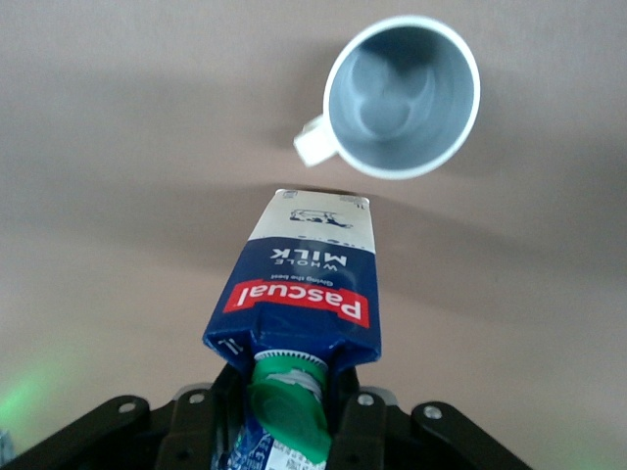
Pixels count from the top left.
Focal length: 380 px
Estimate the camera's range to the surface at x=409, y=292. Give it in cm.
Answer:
35.8 cm
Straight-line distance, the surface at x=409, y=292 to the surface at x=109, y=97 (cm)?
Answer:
31.2 cm
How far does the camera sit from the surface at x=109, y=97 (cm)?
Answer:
31.0 cm
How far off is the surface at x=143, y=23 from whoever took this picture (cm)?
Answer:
28.5 cm
